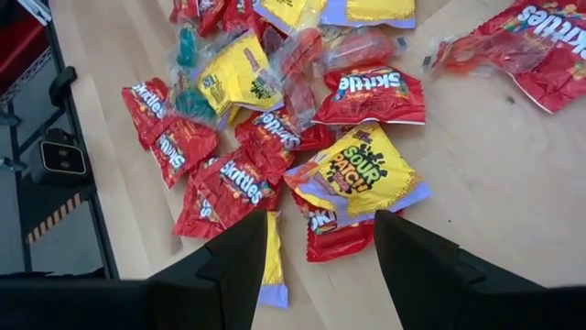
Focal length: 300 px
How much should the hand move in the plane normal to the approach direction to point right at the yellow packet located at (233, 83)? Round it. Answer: Left: 0.07 meters, then up: 0.03 meters.
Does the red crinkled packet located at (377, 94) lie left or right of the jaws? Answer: Right.
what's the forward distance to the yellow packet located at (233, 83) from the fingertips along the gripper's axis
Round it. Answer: Roughly 0.19 meters.
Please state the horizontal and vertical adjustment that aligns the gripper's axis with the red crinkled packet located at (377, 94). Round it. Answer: Right: 0.05 meters, then up: 0.03 meters.
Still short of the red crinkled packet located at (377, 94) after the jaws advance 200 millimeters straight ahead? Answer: No.
